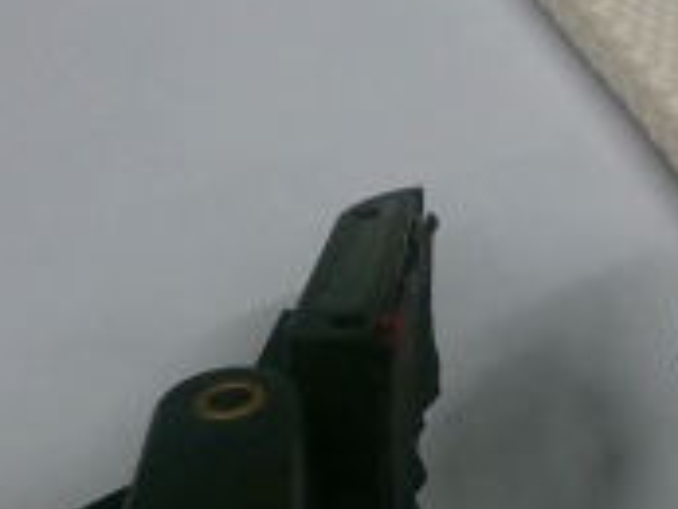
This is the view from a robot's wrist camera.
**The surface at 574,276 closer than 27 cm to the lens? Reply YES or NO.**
YES

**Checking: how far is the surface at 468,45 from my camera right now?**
15.9 cm

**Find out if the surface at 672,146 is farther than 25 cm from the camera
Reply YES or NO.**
NO

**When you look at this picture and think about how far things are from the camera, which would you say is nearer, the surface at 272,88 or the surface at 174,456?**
the surface at 174,456

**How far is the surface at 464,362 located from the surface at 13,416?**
6.3 cm

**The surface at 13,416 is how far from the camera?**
12.8 cm

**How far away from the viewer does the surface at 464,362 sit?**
12.5 cm

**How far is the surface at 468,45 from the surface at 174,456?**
11.4 cm

